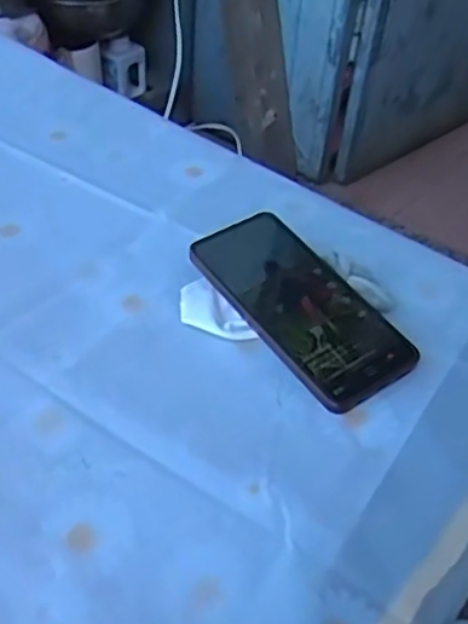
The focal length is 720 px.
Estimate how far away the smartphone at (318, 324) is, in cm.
48.7
